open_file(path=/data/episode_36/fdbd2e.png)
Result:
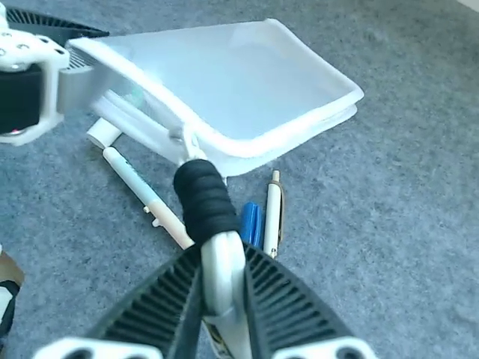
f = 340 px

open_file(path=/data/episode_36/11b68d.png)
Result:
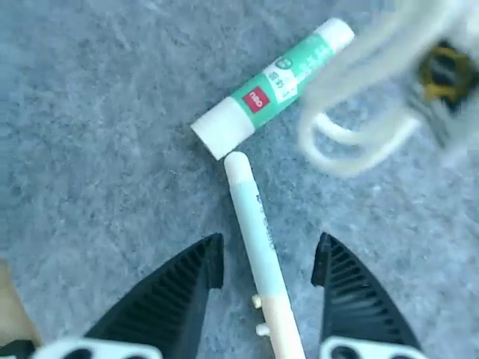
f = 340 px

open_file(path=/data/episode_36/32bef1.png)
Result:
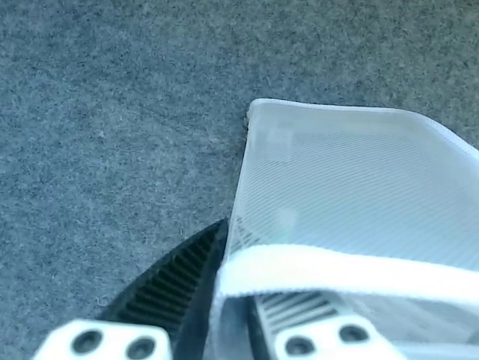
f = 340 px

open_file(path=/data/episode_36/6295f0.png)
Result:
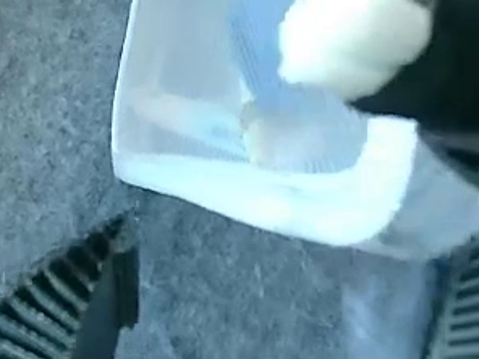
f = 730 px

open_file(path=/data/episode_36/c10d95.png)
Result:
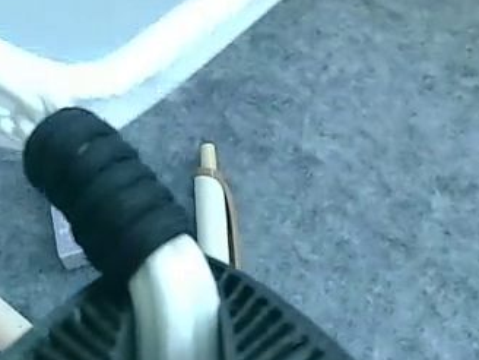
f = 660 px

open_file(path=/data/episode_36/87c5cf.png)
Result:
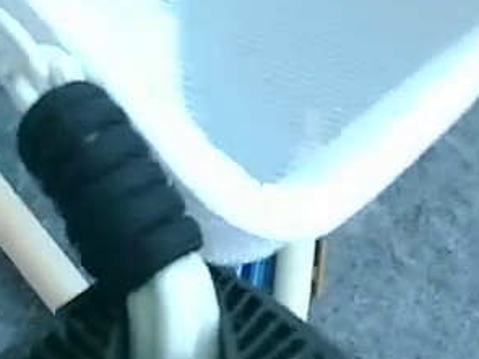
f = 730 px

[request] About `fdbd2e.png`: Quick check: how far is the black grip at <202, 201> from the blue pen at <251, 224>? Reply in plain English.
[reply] Somewhere around 6.0 inches.
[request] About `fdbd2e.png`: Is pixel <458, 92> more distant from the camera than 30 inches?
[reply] nope
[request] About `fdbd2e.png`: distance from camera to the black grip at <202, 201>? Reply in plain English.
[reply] It's about 4.4 inches away.
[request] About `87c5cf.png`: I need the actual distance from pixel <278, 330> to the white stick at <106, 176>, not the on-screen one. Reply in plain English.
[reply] The distance is about 1.3 inches.
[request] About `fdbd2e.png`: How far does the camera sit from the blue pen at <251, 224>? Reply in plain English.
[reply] It's 10.3 inches away.
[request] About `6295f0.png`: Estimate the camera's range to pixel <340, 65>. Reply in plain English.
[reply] Looks like 3.6 inches.
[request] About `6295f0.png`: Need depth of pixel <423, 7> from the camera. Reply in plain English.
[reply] The depth is 3.5 inches.
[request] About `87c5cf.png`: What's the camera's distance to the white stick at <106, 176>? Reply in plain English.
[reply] Close to 4.3 inches.
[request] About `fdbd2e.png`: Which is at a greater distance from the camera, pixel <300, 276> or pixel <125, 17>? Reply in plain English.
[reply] It would be pixel <125, 17>.
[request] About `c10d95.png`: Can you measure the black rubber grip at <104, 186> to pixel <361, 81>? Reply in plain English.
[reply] Around 7.1 inches, point to point.
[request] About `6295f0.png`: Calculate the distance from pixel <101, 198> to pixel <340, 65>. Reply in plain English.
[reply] approx 8.5 inches
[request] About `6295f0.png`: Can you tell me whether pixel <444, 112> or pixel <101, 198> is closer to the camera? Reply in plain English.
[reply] pixel <444, 112>
